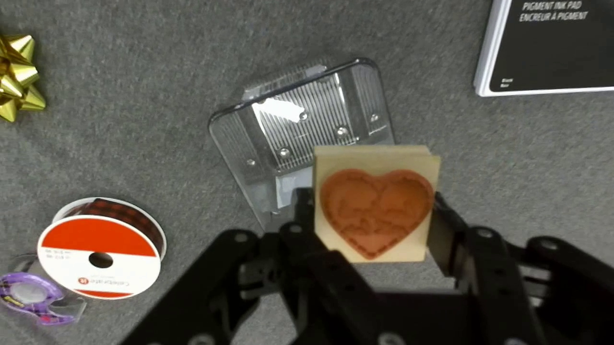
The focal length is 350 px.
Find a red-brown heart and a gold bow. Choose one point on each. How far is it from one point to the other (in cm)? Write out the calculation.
Red-brown heart: at (376, 206), depth ≈ 14.3 cm
Gold bow: at (20, 95), depth ≈ 23.8 cm
Difference in the image plane ≈ 23.2 cm
Depth difference = 23.8 − 14.3 = 9.5 cm
Straight-line distance = √(difference in the image plane² + depth difference²) = √(23.2² + 9.5²) = 25.1 cm
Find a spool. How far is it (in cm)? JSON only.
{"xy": [101, 248], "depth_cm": 30.6}
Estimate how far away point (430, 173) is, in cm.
14.2
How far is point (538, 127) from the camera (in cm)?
31.3
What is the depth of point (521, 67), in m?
0.271
